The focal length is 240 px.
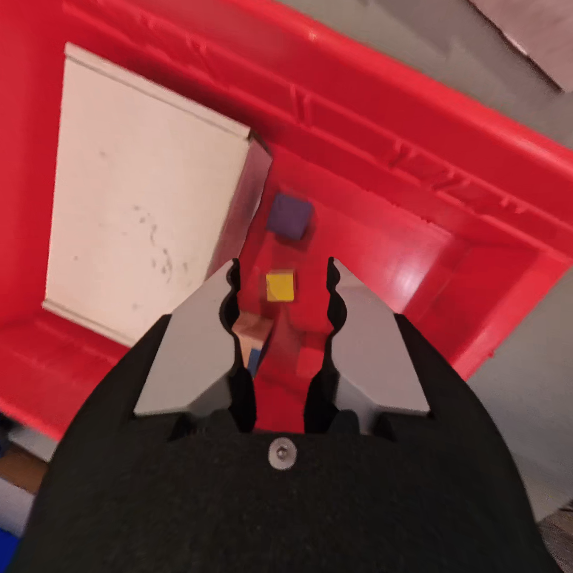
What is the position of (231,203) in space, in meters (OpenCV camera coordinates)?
(-0.031, -0.047, 0.135)

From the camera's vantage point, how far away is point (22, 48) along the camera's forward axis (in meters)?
0.117

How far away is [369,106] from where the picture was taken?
8.3 cm

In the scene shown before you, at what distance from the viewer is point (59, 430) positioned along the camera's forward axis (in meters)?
0.137

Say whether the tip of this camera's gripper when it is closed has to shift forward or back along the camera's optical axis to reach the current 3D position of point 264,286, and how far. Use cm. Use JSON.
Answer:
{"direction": "forward", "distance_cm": 4.7}

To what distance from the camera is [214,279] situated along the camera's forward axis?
113mm

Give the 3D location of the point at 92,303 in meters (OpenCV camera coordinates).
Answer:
(-0.132, 0.012, 0.164)

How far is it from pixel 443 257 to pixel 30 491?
54.3cm

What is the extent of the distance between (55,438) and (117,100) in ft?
0.617

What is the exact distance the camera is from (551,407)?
0.191 m

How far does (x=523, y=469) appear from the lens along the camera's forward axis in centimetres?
20.9

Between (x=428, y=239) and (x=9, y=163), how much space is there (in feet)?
0.851

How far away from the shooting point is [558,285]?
167 millimetres

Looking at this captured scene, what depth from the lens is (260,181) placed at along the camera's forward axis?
168 millimetres

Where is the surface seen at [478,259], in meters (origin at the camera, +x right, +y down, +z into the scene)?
(0.125, -0.018, 0.156)

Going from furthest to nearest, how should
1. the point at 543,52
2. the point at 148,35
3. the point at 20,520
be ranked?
the point at 20,520
the point at 543,52
the point at 148,35

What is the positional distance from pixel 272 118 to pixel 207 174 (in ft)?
0.149

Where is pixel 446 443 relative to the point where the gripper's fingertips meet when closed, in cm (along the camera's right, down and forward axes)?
(3.7, 5.0, -9.7)

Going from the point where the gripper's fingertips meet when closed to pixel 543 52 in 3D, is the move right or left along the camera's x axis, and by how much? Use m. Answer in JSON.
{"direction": "right", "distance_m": 0.137}

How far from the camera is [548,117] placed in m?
0.144

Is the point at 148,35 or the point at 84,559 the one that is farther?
the point at 148,35

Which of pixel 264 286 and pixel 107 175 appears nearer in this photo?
pixel 107 175

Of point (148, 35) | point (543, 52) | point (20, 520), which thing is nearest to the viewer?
point (148, 35)

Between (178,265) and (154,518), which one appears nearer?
(154,518)

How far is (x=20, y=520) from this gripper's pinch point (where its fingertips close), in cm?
53.2

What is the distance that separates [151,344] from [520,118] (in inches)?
9.15

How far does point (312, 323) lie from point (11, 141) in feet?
0.709
